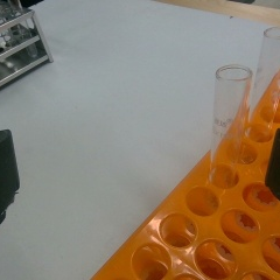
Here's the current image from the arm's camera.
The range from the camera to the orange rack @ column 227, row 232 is 137 mm.
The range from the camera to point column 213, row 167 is 152 mm.
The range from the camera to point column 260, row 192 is 150 mm.
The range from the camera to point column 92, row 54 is 369 mm.
